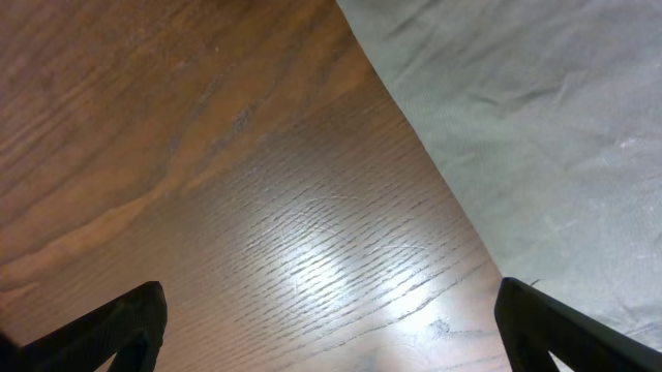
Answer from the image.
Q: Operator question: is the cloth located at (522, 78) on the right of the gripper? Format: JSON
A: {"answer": true}
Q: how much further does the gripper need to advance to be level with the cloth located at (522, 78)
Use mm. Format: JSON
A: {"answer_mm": 130}
